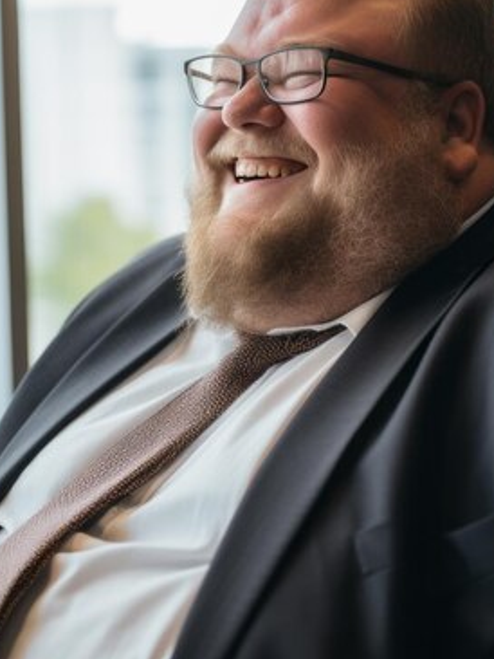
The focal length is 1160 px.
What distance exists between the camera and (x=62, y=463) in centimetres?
153

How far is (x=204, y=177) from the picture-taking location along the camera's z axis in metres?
1.68

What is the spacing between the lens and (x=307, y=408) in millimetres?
1311

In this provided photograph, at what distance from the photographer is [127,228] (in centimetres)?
317

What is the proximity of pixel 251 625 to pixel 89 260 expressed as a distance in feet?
6.15

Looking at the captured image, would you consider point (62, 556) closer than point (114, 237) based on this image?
Yes

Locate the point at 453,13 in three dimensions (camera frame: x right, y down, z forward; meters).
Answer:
(0.28, -0.43, 1.55)

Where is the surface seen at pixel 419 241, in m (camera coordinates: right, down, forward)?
(0.22, -0.11, 1.46)

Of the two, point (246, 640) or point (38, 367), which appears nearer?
point (246, 640)

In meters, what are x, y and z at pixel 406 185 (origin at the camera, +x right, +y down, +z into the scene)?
(0.21, -0.19, 1.50)

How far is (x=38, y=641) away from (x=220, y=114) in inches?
29.6

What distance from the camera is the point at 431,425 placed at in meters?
1.25

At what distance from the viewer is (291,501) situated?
122cm

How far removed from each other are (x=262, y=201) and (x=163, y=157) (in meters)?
1.80

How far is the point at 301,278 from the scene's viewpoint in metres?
1.50

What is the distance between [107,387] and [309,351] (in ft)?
1.05

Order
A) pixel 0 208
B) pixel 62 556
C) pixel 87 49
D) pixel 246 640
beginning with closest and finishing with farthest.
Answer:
1. pixel 246 640
2. pixel 62 556
3. pixel 0 208
4. pixel 87 49

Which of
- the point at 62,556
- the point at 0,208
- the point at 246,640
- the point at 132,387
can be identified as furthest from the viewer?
the point at 0,208

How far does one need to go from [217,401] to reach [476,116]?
54cm

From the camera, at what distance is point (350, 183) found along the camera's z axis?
4.98 feet

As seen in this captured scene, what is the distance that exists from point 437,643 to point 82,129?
214 cm

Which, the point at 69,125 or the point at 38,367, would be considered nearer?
the point at 38,367

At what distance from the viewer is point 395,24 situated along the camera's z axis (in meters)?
1.52
